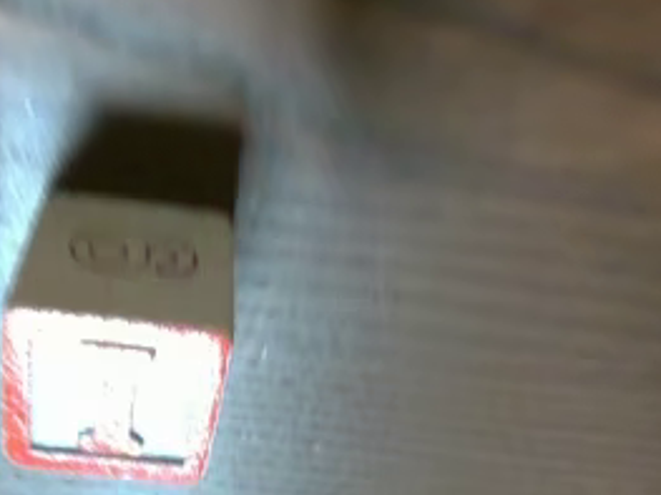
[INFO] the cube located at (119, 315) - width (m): 0.03
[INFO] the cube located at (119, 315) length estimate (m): 0.04
